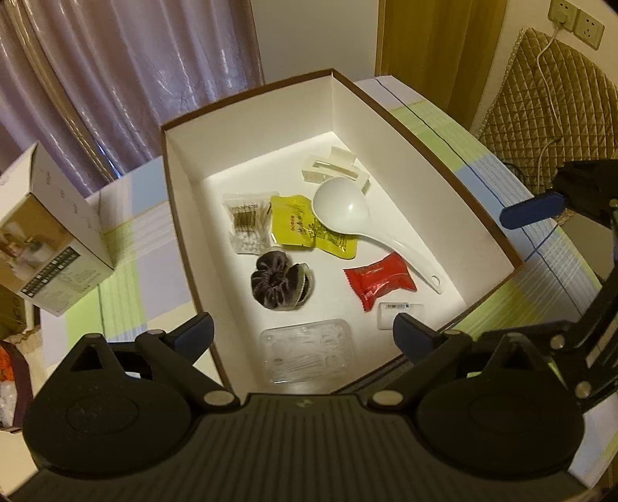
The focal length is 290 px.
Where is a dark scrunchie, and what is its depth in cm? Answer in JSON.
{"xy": [280, 284], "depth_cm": 27.9}
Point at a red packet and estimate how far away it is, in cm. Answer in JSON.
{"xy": [380, 280], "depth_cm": 28.3}
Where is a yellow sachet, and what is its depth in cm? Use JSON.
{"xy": [297, 226], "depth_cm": 31.5}
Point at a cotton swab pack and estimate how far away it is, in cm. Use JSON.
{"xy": [249, 224], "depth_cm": 31.9}
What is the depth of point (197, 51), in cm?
96.1
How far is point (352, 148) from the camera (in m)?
0.395
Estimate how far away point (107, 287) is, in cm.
32.2
